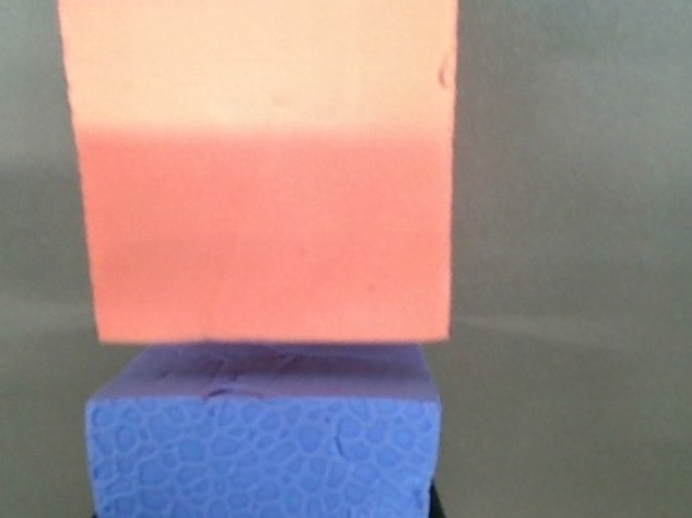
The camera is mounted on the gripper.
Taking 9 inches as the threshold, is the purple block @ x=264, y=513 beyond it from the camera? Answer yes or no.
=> no
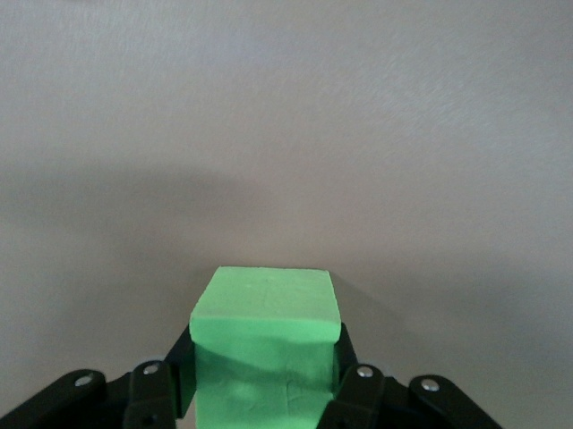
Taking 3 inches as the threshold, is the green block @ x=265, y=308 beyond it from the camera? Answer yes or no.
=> yes
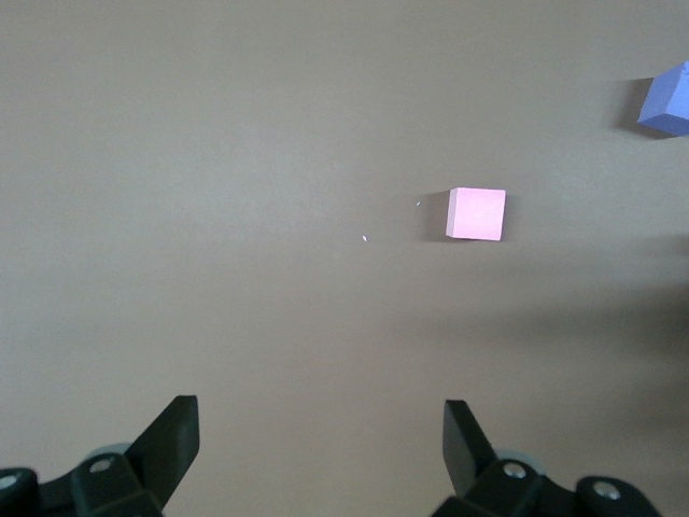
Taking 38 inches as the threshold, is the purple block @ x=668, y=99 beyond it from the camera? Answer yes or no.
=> no
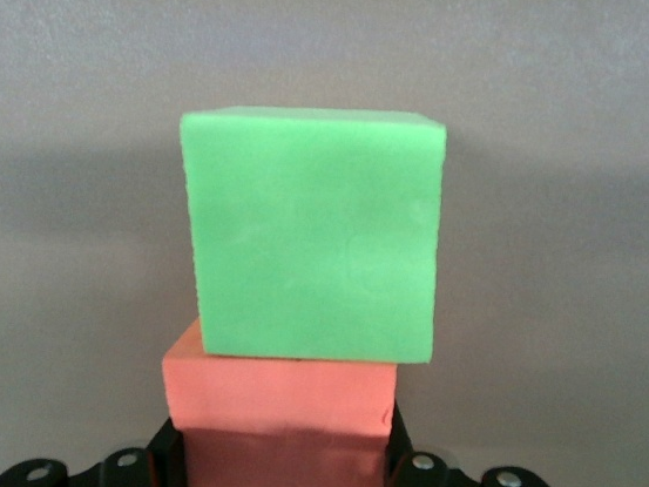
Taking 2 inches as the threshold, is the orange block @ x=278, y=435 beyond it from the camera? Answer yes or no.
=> yes
